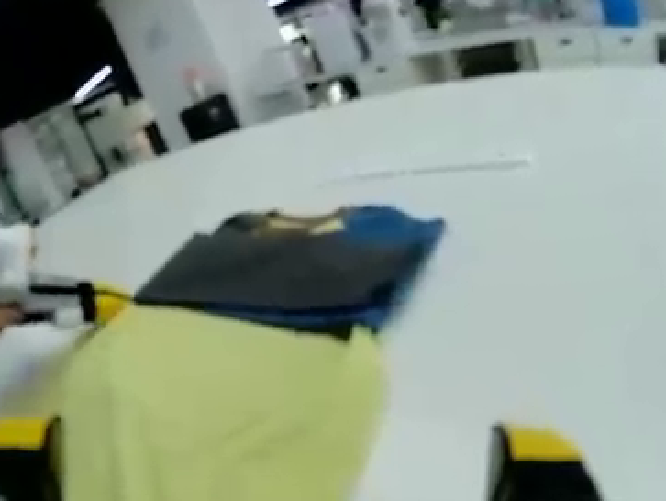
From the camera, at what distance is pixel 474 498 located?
0.467ft

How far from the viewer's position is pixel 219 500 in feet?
0.561

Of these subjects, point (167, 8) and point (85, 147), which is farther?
point (85, 147)

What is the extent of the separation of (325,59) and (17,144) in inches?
186.19

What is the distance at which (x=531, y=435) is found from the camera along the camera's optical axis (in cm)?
9.1

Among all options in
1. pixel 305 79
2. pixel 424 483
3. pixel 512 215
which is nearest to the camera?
pixel 424 483

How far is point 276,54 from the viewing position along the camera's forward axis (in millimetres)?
2497

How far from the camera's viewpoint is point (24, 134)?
4046 millimetres

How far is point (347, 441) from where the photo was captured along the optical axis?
188 mm

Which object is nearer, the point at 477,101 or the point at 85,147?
the point at 477,101

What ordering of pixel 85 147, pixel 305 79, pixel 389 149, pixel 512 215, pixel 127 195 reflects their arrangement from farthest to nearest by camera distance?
pixel 85 147
pixel 305 79
pixel 127 195
pixel 389 149
pixel 512 215

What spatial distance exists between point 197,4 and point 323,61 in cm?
106.4

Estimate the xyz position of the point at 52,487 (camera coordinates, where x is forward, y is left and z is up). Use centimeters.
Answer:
(6.1, 6.4, -5.9)

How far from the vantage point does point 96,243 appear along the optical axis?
27.31 inches

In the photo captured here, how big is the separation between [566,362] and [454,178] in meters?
0.286

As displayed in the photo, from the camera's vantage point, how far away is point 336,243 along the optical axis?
0.365 m

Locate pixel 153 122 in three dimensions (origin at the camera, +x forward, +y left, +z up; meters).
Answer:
(3.132, 1.631, 1.204)

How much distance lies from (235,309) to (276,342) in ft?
0.220

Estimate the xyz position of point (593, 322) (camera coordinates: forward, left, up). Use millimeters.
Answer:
(201, -168, -44)

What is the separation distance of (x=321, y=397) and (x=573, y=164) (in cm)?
37.3

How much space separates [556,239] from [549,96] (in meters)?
0.493

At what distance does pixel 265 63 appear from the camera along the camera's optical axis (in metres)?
2.597

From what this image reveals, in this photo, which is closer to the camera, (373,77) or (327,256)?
(327,256)
